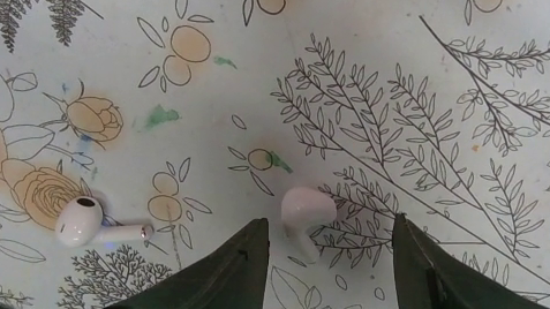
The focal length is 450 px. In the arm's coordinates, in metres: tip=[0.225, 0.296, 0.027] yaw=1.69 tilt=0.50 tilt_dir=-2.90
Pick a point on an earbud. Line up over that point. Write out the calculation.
Earbud: pixel (307, 209)
Going straight down, the gripper lands at: (333, 214)
Error right in the picture: about -0.009 m
Error up in the picture: about 0.002 m
Picture right, in the arm's axes = (cos(yaw), sin(yaw)) = (cos(1.69), sin(1.69)) = (-0.119, 0.993)
Picture up, in the arm's axes = (-sin(yaw), cos(yaw)) = (-0.993, -0.119)
Move = error right * picture right + error up * picture up = -0.009 * (-0.119, 0.993) + 0.002 * (-0.993, -0.119) = (-0.001, -0.009) m
Target = tip + move = (0.225, 0.296) + (-0.001, -0.009) = (0.224, 0.287) m
Distance to move = sqrt((-0.001)^2 + (-0.009)^2) = 0.009 m
Lined up before moving (within 0.02 m)? 0.009 < 0.02, so yes
